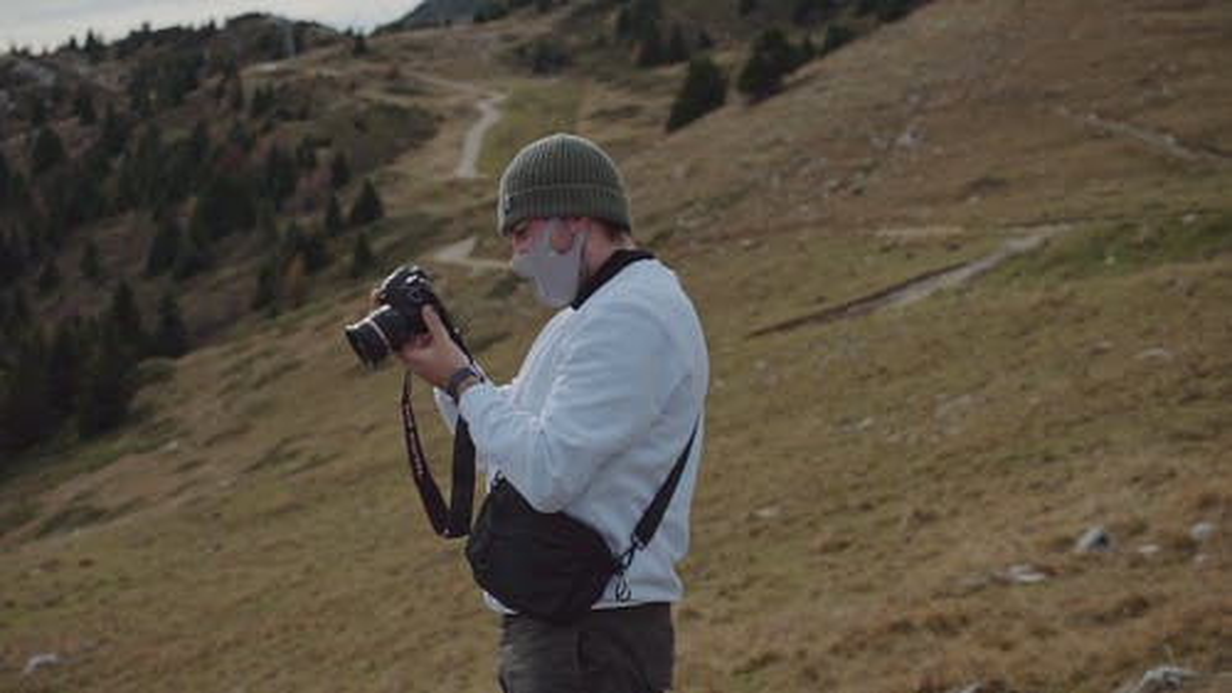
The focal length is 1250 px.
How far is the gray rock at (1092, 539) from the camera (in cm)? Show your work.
Endpoints: (1073, 547), (1111, 540)
True span ≈ 37.7 cm
Span in pixels = √((1111 - 1073)² + (547 - 540)²) = 39 px
Distance from the camera = focal length × true span / span in pixels = 1250 × 37.7 / 39 = 1208.3 cm
